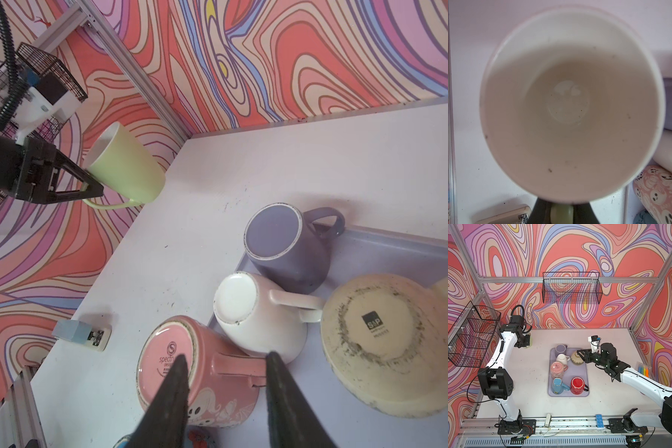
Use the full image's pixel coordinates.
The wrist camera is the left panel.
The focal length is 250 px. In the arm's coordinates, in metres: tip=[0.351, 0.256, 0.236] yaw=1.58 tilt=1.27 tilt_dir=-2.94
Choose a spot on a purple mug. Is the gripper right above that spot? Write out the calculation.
Purple mug: pixel (285, 248)
Where the gripper would land: (345, 426)
Offset right in the picture: about 0.002 m
Offset up in the picture: about 0.135 m
Picture right, in the arm's axes = (cos(yaw), sin(yaw)) = (cos(1.58), sin(1.58)) = (-0.009, 1.000)
Picture up, in the arm's axes = (-sin(yaw), cos(yaw)) = (-1.000, -0.009)
Move = offset right * picture right + offset up * picture up = 0.002 * (-0.009, 1.000) + 0.135 * (-1.000, -0.009) = (-0.135, 0.001) m
Target = tip + move = (0.351, 0.256) + (-0.135, 0.001) = (0.216, 0.257) m
Length of the move = sqrt((-0.135)^2 + 0.001^2) = 0.135 m
Lined up (within 0.02 m)? 0.135 >= 0.02, so no
